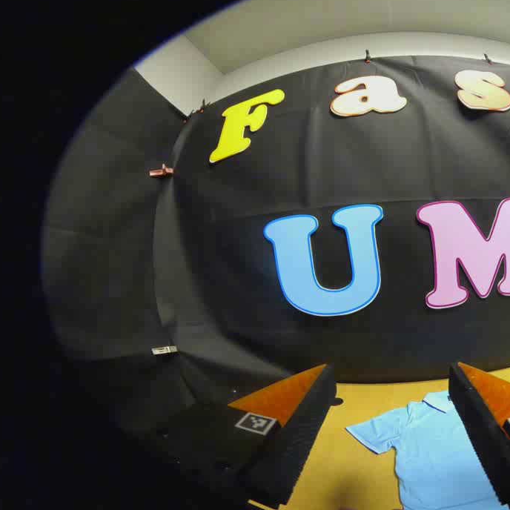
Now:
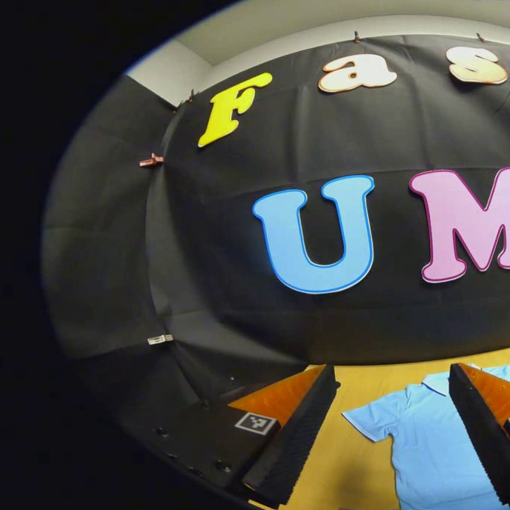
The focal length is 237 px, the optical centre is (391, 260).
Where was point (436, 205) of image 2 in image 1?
[442, 236]
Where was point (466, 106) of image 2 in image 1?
[473, 134]
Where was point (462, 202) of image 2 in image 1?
[466, 233]
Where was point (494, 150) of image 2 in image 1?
[498, 180]
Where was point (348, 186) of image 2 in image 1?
[358, 215]
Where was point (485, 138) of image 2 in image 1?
[490, 168]
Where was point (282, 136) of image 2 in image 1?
[294, 160]
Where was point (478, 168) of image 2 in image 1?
[482, 199]
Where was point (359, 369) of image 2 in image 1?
[362, 387]
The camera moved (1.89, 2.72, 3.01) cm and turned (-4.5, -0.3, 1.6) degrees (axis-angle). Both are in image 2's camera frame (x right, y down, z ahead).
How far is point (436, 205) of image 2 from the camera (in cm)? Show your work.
Match in image 1: (442, 236)
Lens distortion: too large to triangulate
Depth by eye ≈ 54.7 cm
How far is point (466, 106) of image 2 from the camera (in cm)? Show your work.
Match in image 1: (473, 134)
Lens distortion: too large to triangulate
Depth by eye ≈ 50.8 cm
